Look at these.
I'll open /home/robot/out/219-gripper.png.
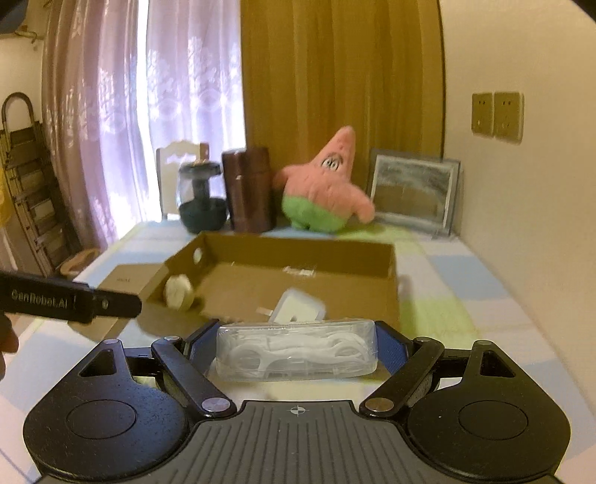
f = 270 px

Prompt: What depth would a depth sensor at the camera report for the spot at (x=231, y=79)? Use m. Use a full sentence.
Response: In camera coordinates, the spot at (x=231, y=79) has a depth of 1.26 metres.

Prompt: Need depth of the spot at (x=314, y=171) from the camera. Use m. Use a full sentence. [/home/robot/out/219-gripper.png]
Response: From the lens, the spot at (x=314, y=171) is about 0.57 metres away.

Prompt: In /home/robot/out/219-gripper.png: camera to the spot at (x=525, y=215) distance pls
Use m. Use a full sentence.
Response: The z-distance from the camera to the spot at (x=525, y=215) is 0.33 metres.

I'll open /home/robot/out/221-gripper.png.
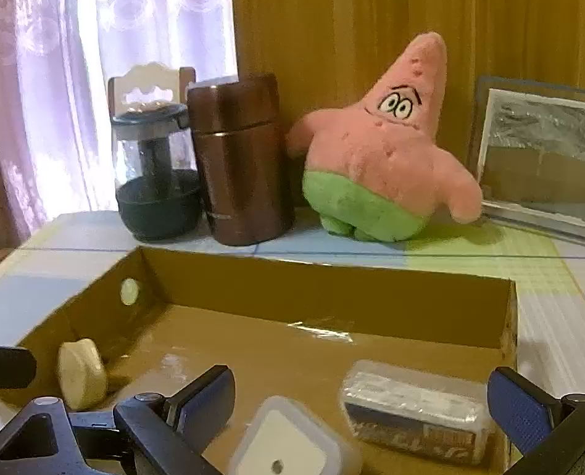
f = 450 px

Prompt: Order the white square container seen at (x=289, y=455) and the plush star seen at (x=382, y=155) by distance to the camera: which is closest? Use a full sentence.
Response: Between the white square container seen at (x=289, y=455) and the plush star seen at (x=382, y=155), the lens is nearest to the white square container.

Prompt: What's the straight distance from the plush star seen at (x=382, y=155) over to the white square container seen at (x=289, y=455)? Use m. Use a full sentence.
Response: Measured point to point, the plush star seen at (x=382, y=155) and the white square container seen at (x=289, y=455) are 0.32 metres apart.

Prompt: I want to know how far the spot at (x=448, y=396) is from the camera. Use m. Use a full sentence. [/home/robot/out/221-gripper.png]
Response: The range from the camera to the spot at (x=448, y=396) is 0.22 metres.

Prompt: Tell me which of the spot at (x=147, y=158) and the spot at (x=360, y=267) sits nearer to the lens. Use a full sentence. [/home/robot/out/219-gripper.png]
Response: Between the spot at (x=147, y=158) and the spot at (x=360, y=267), the lens is nearest to the spot at (x=360, y=267).

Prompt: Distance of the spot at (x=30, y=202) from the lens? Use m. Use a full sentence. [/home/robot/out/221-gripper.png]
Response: The spot at (x=30, y=202) has a depth from the camera of 1.74 metres.

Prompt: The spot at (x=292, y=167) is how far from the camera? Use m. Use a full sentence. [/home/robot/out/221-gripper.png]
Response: From where the picture was taken, the spot at (x=292, y=167) is about 0.57 metres away.

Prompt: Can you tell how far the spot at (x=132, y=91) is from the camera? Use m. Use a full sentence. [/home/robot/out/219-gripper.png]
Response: The camera is separated from the spot at (x=132, y=91) by 1.21 metres.

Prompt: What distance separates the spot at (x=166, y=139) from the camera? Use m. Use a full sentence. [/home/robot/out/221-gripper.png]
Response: The camera sees the spot at (x=166, y=139) at a depth of 0.56 metres.

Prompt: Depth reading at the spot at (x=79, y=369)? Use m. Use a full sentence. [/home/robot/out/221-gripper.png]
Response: Looking through the camera, the spot at (x=79, y=369) is about 0.31 metres away.

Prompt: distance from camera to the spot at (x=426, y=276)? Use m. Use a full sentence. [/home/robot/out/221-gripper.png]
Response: The distance from the camera to the spot at (x=426, y=276) is 0.32 metres.

